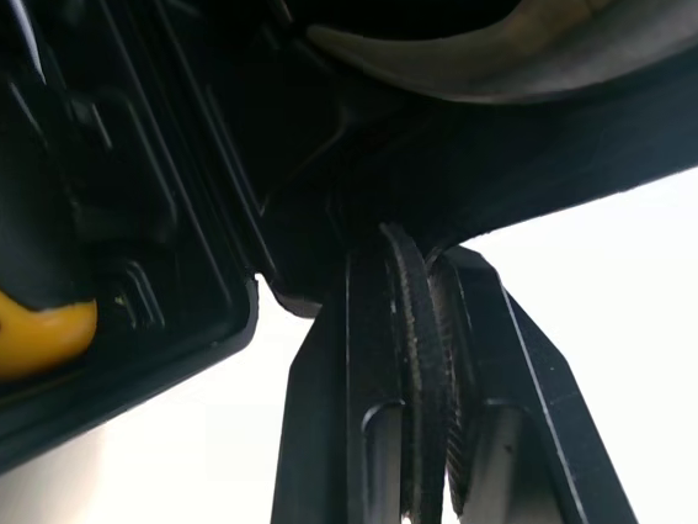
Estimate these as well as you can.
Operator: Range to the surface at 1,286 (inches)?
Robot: Roughly 3.1 inches.
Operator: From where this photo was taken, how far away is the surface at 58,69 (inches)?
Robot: Roughly 4.2 inches.
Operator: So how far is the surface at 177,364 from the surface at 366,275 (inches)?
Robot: Roughly 2.2 inches.
